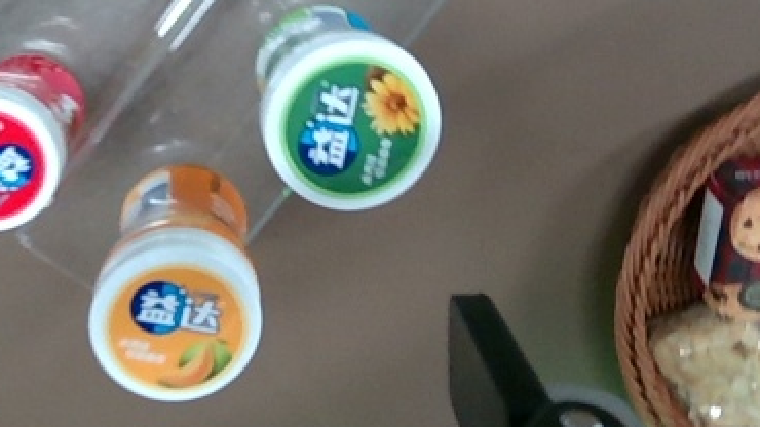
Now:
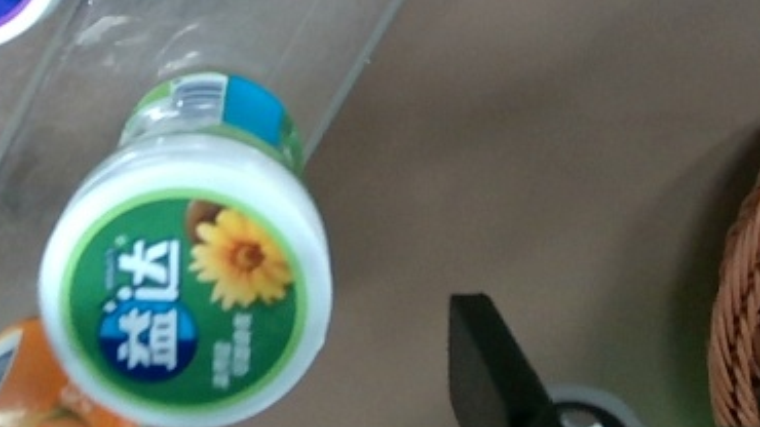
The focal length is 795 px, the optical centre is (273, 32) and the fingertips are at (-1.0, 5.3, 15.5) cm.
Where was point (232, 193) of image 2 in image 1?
[394, 64]
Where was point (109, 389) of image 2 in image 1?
[299, 177]
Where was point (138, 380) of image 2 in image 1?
[317, 173]
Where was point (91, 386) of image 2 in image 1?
[288, 174]
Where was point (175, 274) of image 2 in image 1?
[353, 108]
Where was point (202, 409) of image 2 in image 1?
[352, 196]
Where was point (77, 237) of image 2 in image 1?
[299, 79]
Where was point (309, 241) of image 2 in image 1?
[432, 99]
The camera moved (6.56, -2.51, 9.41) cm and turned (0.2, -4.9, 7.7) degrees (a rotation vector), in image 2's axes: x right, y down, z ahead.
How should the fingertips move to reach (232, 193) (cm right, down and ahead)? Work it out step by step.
In image 1: (394, 64)
Lens distortion: small
With the camera's turn undone = (394, 64) rotated by (-0.2, 4.9, -7.7) degrees = (468, 46)
Disparity in x = 468 − 232 = 236 px
Pixels from centre = 468 − 273 = 195 px
Depth = (focal length × move right − pixels from centre × move ahead) / disparity = (795 × 6.56 − 195 × 9.41) / 236 = (5215.2 − 1834.95) / 236 = 3380.25 / 236 = 14.3 cm
Right of the camera = (x − centre x) × depth / focal length = (232 − 273) × 14.3 / 795 = -0.7 cm
Down from the camera = (y − centre y) × depth / focal length = (193 − 32) × 14.3 / 795 = 2.9 cm
From the fingertips = (right, down, depth) − fingertips = (-0.7, 2.9, 14.3) − (-1.0, 5.3, 15.5) = (0.3, -2.4, -1.2) cm
Between the fingers? no
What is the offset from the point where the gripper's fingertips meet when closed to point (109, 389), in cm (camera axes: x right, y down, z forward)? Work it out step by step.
In image 1: (299, 177)
Lens distortion: small
With the camera's turn undone = (299, 177) rotated by (-0.2, 4.9, -7.7) degrees = (387, 172)
Disparity in x = 387 − 109 = 278 px
Pixels from centre = 387 − 273 = 114 px
Depth = (focal length × move right − pixels from centre × move ahead) / disparity = (795 × 6.56 − 114 × 9.41) / 278 = (5215.2 − 1072.74) / 278 = 4142.46 / 278 = 14.9 cm
Right of the camera = (x − centre x) × depth / focal length = (109 − 273) × 14.9 / 795 = -3.1 cm
Down from the camera = (y − centre y) × depth / focal length = (389 − 32) × 14.9 / 795 = 6.7 cm
From the fingertips = (right, down, depth) − fingertips = (-3.1, 6.7, 14.9) − (-1.0, 5.3, 15.5) = (-2.1, 1.4, -0.6) cm
Between the fingers? maybe
